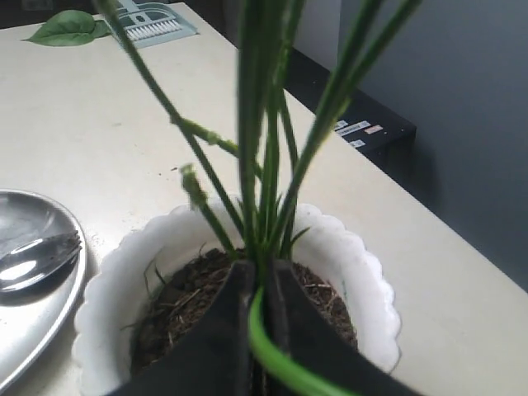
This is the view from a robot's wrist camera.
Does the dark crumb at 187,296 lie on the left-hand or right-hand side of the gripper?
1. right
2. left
2.
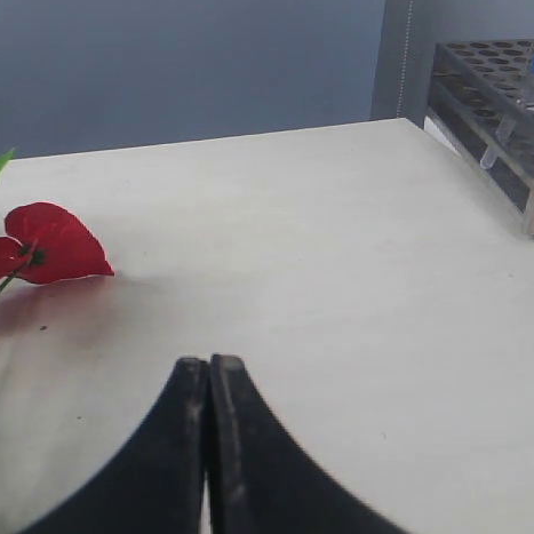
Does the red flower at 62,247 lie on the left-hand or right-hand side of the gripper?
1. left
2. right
1.
